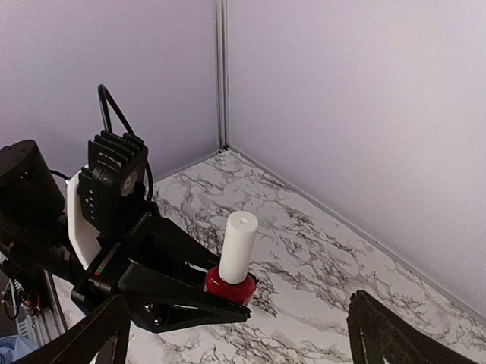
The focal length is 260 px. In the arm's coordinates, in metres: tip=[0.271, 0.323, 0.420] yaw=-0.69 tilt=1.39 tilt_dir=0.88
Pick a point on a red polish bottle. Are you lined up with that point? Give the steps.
Red polish bottle: pixel (229, 285)
Where the gripper would land if lowered vertically: below the picture
Offset right in the picture ≈ -0.005 m
Offset up in the picture ≈ 0.034 m
Picture right, in the arm's axes = (cos(yaw), sin(yaw)) = (cos(-0.69), sin(-0.69)) = (0.771, -0.637)
Picture up, in the arm's axes = (-sin(yaw), cos(yaw)) = (0.637, 0.771)
Move = offset right · picture right + offset up · picture up = -0.005 · (0.771, -0.637) + 0.034 · (0.637, 0.771) = (0.018, 0.029) m
New position = tip + move = (0.271, 0.323) + (0.018, 0.029) = (0.289, 0.352) m
Length of the move = √(0.018² + 0.029²) = 0.034 m
Lined up (within 0.02 m)? 0.034 ≥ 0.02, so no
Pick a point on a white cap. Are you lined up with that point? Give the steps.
White cap: pixel (238, 244)
Where the gripper would land if lowered vertically: below the picture
Offset right in the picture ≈ -0.001 m
Offset up in the picture ≈ 0.037 m
Picture right, in the arm's axes = (cos(yaw), sin(yaw)) = (cos(-0.69), sin(-0.69)) = (0.771, -0.637)
Picture up, in the arm's axes = (-sin(yaw), cos(yaw)) = (0.637, 0.771)
Move = offset right · picture right + offset up · picture up = -0.001 · (0.771, -0.637) + 0.037 · (0.637, 0.771) = (0.023, 0.029) m
New position = tip + move = (0.271, 0.323) + (0.023, 0.029) = (0.294, 0.352) m
Length of the move = √(0.023² + 0.029²) = 0.037 m
Lined up (within 0.02 m)? 0.037 ≥ 0.02, so no
